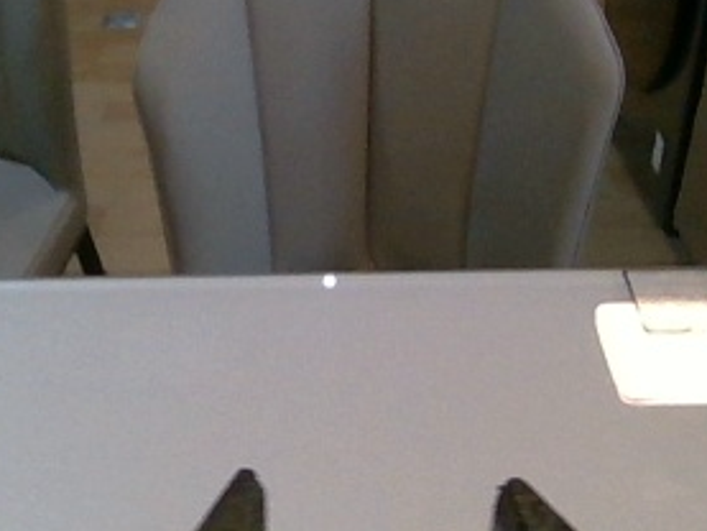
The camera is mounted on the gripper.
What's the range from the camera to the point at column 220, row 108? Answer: The point at column 220, row 108 sits about 0.995 meters away.
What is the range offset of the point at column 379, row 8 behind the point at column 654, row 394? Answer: About 0.351 meters further away.
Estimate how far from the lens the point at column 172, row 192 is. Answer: That's 0.999 meters.
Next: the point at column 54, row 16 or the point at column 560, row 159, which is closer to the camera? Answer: The nearer one is the point at column 560, row 159.
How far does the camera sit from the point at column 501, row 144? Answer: Around 1.022 meters.
